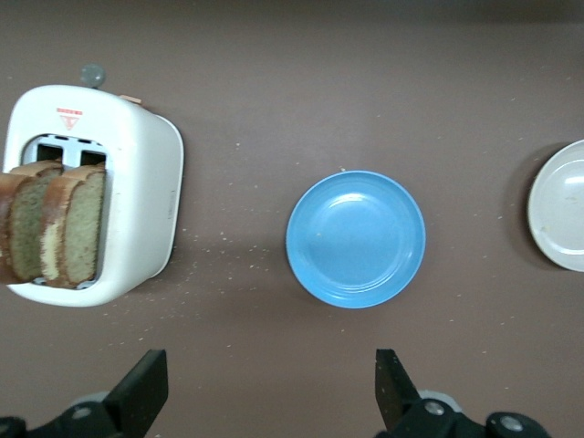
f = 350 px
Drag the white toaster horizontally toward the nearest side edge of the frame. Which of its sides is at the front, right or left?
left
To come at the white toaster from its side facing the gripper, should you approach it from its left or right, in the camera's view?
right
